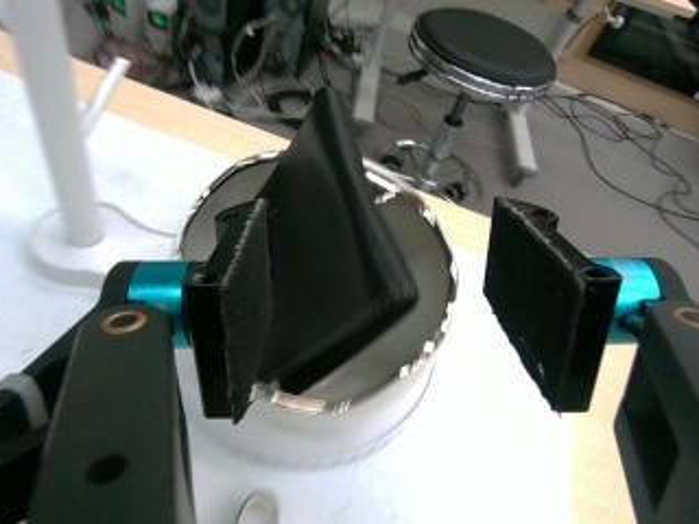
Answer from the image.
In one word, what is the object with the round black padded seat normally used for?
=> sitting
I'm trying to tell which is farther from the camera, the white dish near <394, 407> or the spot at pixel <545, 143>.
=> the spot at pixel <545, 143>
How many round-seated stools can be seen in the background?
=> one stool
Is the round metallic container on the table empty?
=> No, it isn't empty
